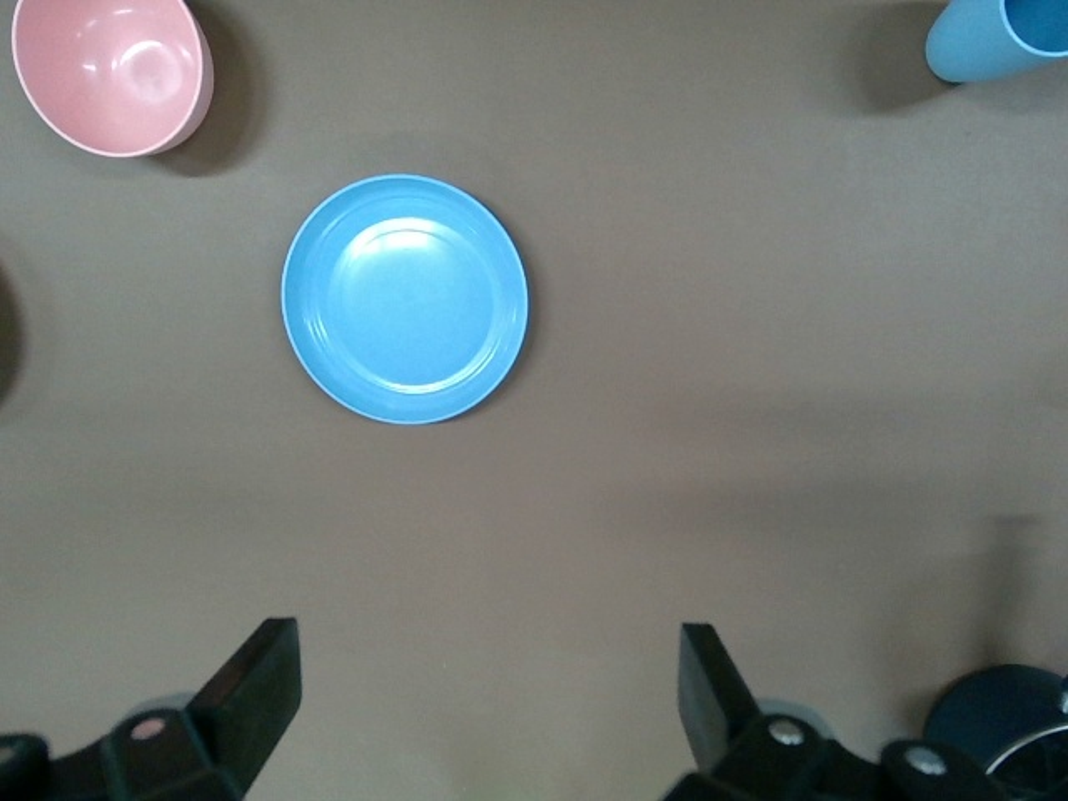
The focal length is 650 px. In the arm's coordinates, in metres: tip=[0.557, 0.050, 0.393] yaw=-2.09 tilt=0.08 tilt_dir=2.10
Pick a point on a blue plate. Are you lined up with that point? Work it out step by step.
Blue plate: pixel (403, 279)
Going straight down, the gripper lands at: (538, 390)
Offset right in the picture ≈ -0.109 m
Offset up in the picture ≈ 0.093 m
Picture right, in the arm's axes = (cos(yaw), sin(yaw)) = (cos(-2.09), sin(-2.09)) = (-0.496, -0.868)
Picture up, in the arm's axes = (-sin(yaw), cos(yaw)) = (0.868, -0.496)
Move = offset right · picture right + offset up · picture up = -0.109 · (-0.496, -0.868) + 0.093 · (0.868, -0.496) = (0.135, 0.048) m
Goal = tip + move = (0.557, 0.050) + (0.135, 0.048) = (0.692, 0.098) m
Distance to move = √(0.135² + 0.048²) = 0.143 m
Lined up (within 0.02 m)? 0.143 ≥ 0.02, so no
